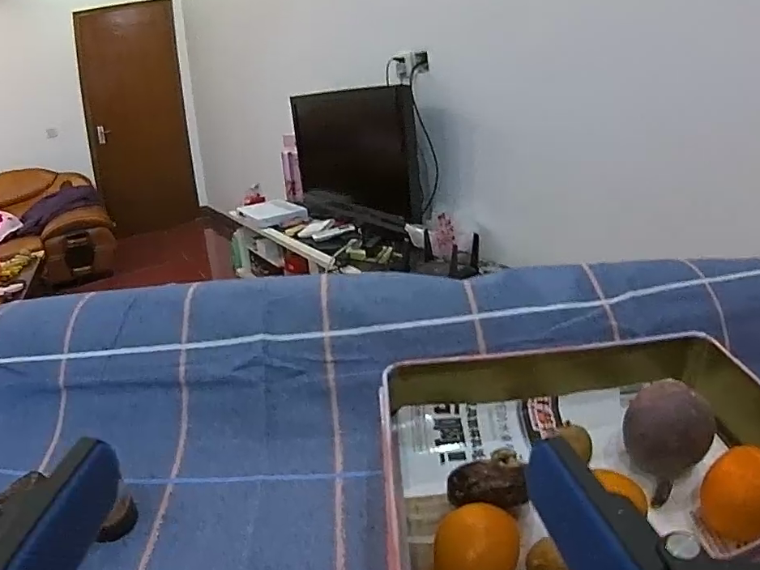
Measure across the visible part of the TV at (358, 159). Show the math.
True span ≈ 48.0 cm
Edges: (351, 90), (365, 224)
Apparent span = √((365 - 351)² + (224 - 90)²) = 135 px
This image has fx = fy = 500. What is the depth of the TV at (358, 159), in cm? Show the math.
Distance from the camera = focal length · true span / apparent span = 500 · 48.0 / 135 = 177.8 cm
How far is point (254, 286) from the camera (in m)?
0.324
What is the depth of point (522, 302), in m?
0.288
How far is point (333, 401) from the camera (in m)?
0.279
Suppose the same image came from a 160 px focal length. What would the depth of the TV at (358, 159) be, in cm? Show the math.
Distance from the camera = focal length · true span / apparent span = 160 · 48.0 / 135 = 56.9 cm
